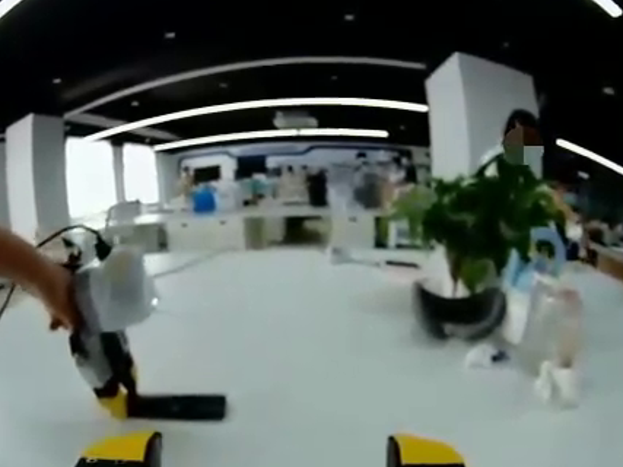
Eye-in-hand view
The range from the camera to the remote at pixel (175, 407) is 11.5 inches.
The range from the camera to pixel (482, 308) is 18.4 inches.
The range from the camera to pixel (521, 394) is 12.0 inches.
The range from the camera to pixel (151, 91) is 146.4 inches.
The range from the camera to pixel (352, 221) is 112.6 inches.
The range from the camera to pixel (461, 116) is 106.9 inches.
